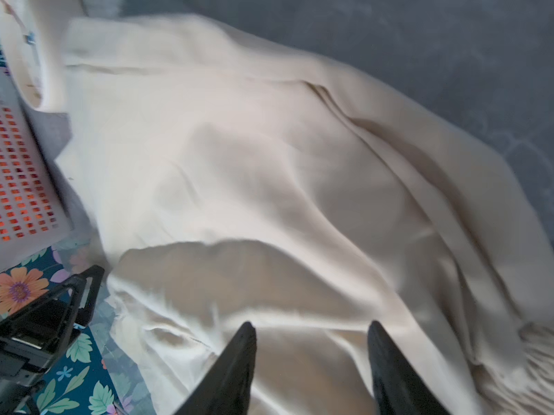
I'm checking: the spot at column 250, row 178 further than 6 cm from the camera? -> yes
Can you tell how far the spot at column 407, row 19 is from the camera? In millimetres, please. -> 83 mm
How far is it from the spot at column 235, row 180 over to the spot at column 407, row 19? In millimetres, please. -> 107 mm
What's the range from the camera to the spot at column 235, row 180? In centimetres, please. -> 13.7 cm
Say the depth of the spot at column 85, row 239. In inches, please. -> 17.8 in
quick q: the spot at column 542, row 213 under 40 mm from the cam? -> no
